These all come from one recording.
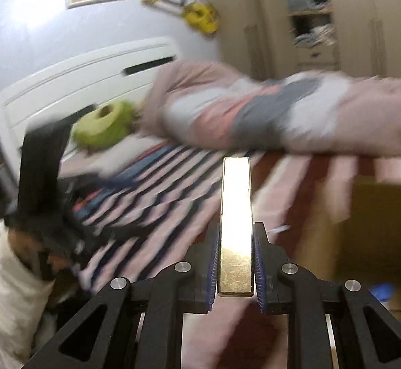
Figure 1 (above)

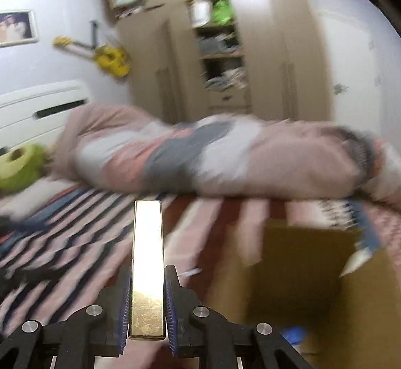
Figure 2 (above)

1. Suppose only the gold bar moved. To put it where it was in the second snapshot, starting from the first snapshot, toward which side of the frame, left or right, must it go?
left
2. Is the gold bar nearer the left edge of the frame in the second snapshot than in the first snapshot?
yes
